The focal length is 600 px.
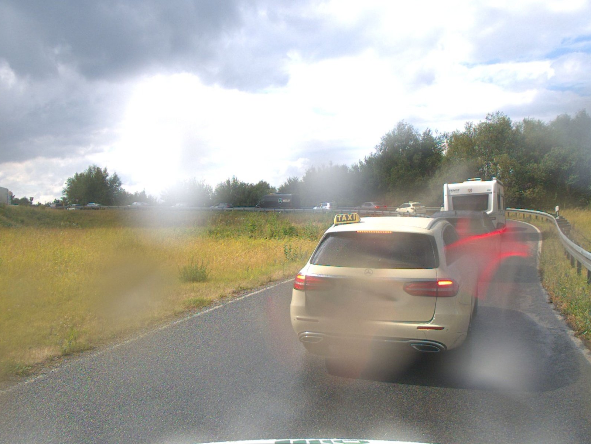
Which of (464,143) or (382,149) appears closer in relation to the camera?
(464,143)

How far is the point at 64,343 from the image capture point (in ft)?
22.9

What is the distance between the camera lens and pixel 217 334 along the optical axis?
7705 mm

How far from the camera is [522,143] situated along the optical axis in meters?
68.9

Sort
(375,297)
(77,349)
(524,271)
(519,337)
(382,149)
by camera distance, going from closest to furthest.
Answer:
(375,297) < (77,349) < (519,337) < (524,271) < (382,149)

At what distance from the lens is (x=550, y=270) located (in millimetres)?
12473

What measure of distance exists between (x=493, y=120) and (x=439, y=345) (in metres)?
71.8

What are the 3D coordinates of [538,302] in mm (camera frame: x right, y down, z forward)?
(4136, 1295, 10194)

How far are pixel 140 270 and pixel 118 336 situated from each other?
8032 mm

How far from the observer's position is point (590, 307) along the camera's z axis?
862 centimetres

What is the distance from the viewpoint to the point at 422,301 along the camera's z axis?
5456 mm

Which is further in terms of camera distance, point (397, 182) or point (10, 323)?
point (397, 182)

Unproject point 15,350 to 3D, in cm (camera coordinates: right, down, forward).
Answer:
(-345, 151, 733)

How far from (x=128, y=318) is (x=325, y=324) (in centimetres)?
455

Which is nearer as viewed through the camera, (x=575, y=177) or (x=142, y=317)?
(x=142, y=317)

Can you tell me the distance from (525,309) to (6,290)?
9.70 m

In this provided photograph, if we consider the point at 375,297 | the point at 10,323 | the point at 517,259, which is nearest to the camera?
the point at 375,297

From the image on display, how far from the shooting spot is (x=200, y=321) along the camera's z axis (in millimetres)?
8658

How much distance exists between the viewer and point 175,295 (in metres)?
12.1

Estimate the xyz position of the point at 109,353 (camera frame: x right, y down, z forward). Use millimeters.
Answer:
(-2097, 1407, 6709)

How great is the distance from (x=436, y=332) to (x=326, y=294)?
107 cm

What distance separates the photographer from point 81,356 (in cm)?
663

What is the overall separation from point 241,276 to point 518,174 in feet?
193
